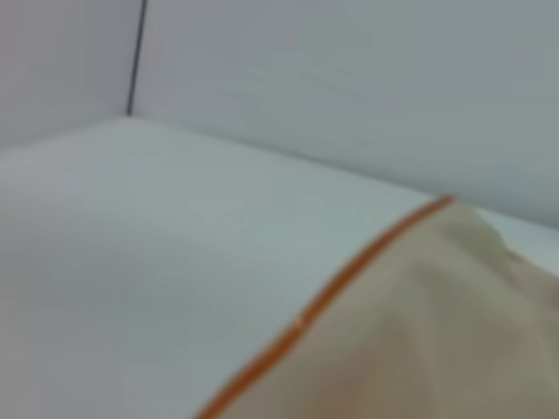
What distance is the point at 146,292 from the camera at?
53.7 cm.

camera to the point at 210,91 distance pls
87.5 cm.

Which lies at the greater depth: the point at 376,146 or the point at 19,19?
The point at 376,146.

From where the camera is, is the point at 9,196 the more distant one compared to the point at 551,32? (yes/no)
No.

How far into the scene is the point at 346,25, counting from the camera?
82.3 cm.

